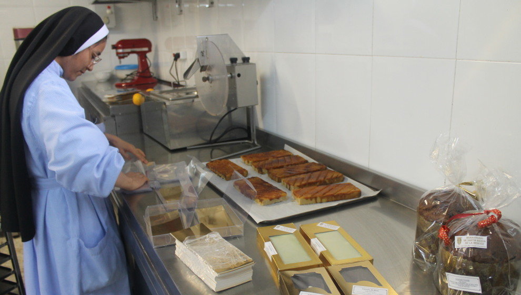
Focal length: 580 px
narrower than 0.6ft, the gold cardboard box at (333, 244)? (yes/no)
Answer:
Yes.
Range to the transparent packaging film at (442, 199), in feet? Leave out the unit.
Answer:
4.7
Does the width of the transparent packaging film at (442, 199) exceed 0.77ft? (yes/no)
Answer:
No.
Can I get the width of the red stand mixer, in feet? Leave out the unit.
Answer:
0.9
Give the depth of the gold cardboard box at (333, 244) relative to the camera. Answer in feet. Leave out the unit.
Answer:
4.9
